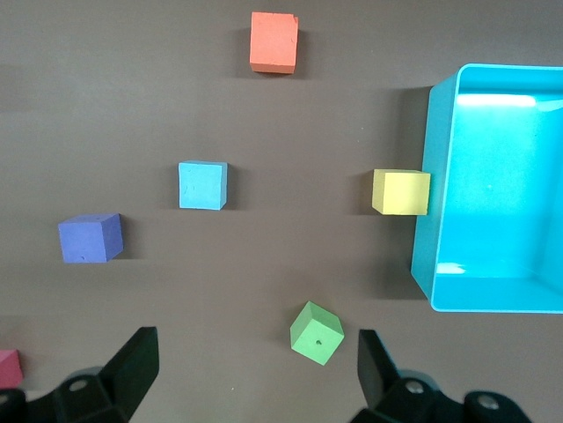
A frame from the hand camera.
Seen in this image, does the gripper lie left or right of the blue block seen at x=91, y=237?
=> right
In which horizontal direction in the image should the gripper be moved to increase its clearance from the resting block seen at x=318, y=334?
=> left
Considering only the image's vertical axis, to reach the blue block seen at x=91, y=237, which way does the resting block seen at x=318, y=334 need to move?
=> up
